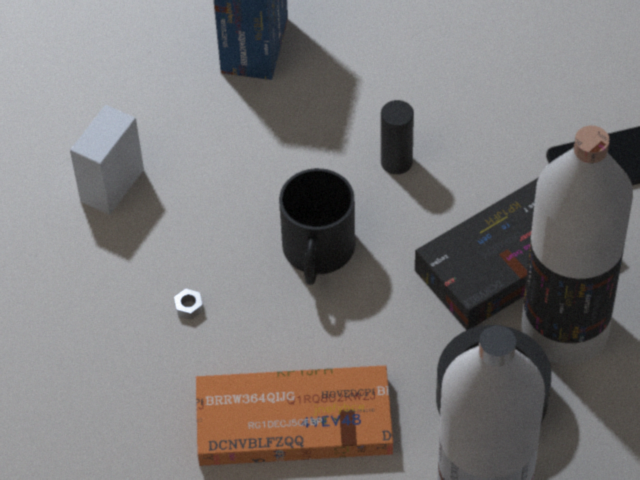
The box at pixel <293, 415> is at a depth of one hundred ninety-seven centimetres.
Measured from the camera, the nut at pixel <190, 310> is two hundred five centimetres away.
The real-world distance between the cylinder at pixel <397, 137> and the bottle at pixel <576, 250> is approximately thirty-one centimetres.
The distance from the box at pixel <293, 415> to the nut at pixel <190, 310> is seventeen centimetres.
